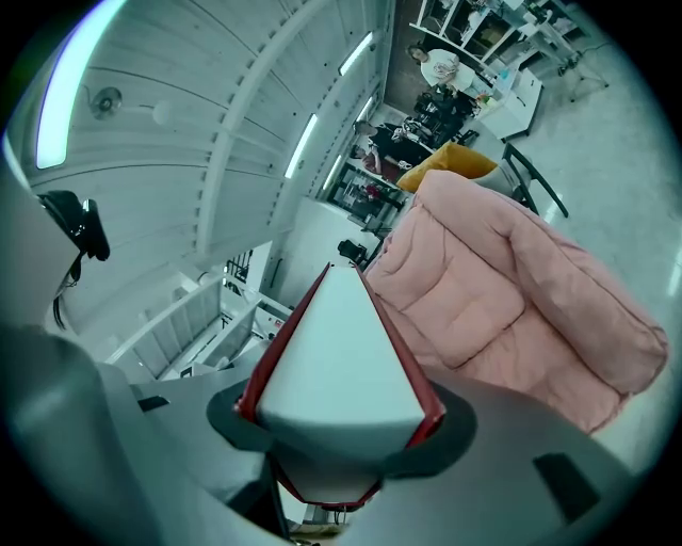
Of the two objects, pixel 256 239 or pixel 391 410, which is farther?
pixel 256 239

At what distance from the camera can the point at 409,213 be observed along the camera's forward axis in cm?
51.7

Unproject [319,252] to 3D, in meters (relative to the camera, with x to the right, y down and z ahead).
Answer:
(-0.698, -0.772, 4.935)

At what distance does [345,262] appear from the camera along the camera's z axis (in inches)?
194.51

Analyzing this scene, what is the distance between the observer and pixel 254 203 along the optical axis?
9.024ft

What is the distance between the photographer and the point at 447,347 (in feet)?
1.584

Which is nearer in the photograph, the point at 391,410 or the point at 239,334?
the point at 391,410

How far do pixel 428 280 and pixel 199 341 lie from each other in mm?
2096

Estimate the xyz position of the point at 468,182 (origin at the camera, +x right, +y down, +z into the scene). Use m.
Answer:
(0.346, -0.257, 0.334)

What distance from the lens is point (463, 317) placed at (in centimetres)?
47.0

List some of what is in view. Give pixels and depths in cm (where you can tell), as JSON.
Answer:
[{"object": "chair", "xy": [502, 298]}, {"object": "orange cushion", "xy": [454, 160], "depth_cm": 44.3}]

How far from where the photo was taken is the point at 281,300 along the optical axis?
5.590 meters

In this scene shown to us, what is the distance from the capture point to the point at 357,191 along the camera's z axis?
4.617m

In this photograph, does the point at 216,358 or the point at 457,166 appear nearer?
the point at 457,166

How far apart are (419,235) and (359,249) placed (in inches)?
159.43

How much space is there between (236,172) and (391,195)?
13.741ft

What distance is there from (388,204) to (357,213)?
100.3 centimetres

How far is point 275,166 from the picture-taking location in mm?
2666
